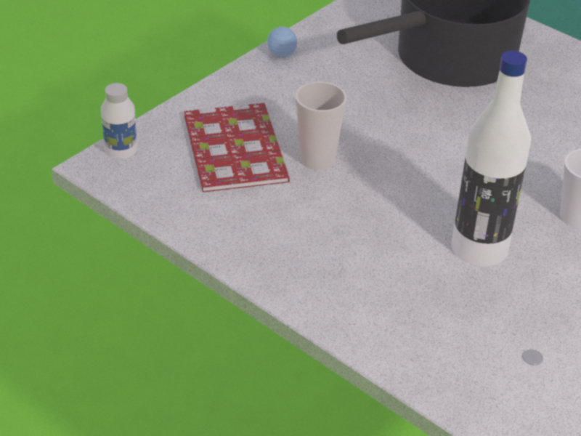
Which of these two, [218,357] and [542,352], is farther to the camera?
[218,357]

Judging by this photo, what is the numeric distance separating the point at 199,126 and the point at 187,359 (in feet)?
2.238

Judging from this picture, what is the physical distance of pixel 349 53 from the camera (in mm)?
1922

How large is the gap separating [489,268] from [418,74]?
44.1cm

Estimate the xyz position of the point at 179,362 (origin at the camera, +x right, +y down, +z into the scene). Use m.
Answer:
(-0.215, 0.278, 2.287)

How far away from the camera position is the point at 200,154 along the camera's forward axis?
170.1 cm

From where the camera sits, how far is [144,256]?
250.6cm

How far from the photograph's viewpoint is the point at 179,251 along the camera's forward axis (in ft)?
5.124

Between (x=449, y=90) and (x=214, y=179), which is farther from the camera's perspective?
(x=449, y=90)

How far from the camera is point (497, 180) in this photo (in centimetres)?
146.1

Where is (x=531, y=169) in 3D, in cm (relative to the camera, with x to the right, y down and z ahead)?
(34.8, -7.0, 171.2)

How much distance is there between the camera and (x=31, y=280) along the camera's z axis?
244.1cm

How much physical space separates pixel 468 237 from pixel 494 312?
0.106 meters

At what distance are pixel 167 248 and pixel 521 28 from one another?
0.676 m

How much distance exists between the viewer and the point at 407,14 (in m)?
1.791

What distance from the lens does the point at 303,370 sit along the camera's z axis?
7.480 ft
